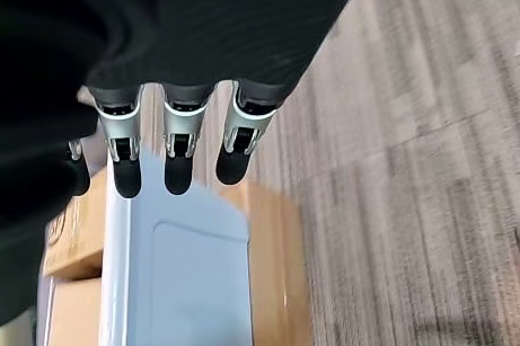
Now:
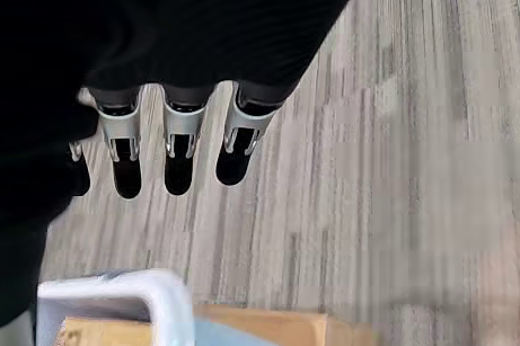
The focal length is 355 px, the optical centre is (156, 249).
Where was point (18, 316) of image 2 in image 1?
on the gripper
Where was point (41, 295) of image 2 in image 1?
hidden
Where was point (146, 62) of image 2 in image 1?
on the gripper
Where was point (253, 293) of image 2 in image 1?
hidden
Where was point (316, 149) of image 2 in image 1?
hidden
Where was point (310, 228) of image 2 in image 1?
hidden
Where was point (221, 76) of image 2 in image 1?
on the gripper
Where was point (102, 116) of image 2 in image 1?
on the gripper
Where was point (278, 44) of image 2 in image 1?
on the gripper
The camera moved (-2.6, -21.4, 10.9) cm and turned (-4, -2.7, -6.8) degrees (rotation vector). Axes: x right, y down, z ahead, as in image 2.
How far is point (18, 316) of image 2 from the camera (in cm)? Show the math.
Match in image 1: it moves with the camera, so can't triangulate
Depth by eye: about 6.3 cm
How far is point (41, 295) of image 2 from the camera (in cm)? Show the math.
Match in image 1: hidden, so can't triangulate
Depth by eye: about 38.5 cm
